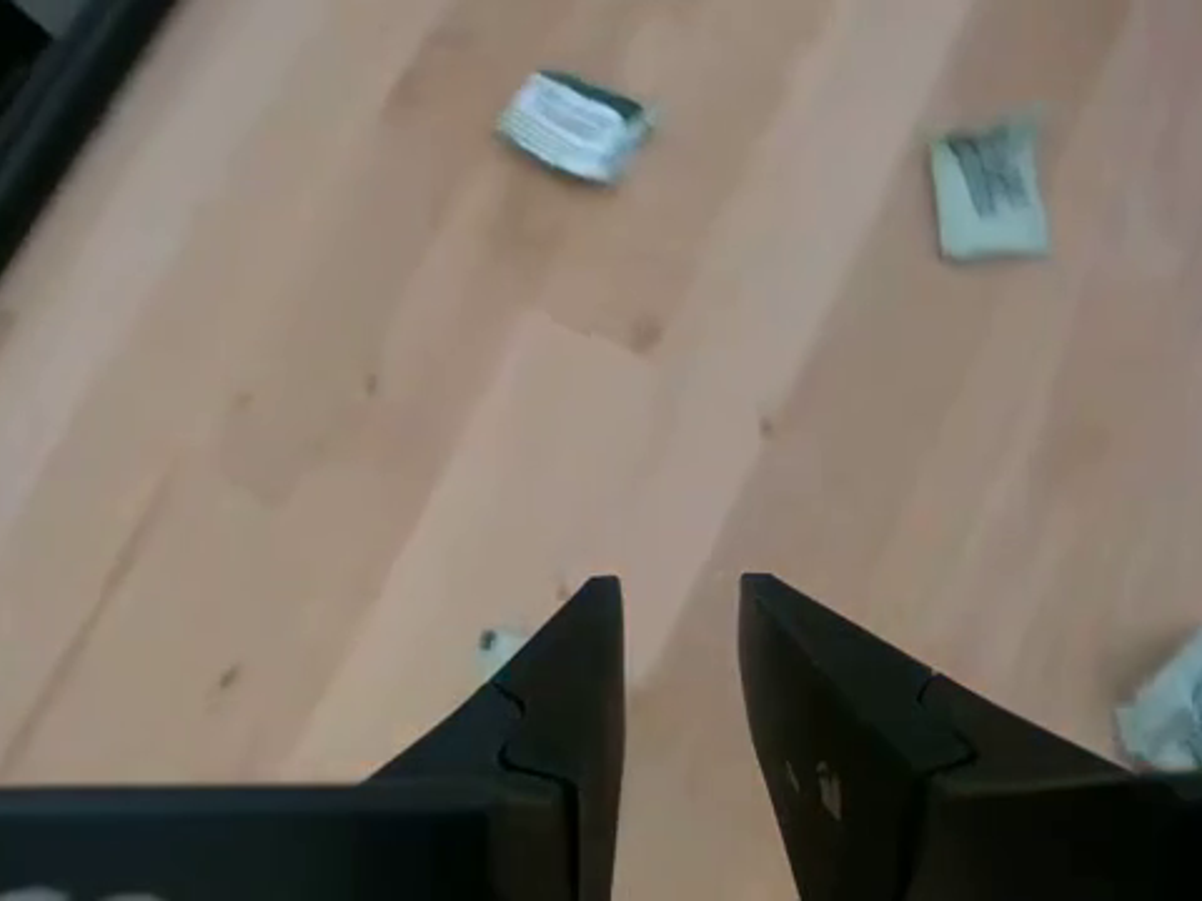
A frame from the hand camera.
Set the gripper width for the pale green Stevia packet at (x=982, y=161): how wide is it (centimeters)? 3.4 cm
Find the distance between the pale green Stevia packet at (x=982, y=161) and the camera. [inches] 10.9 in
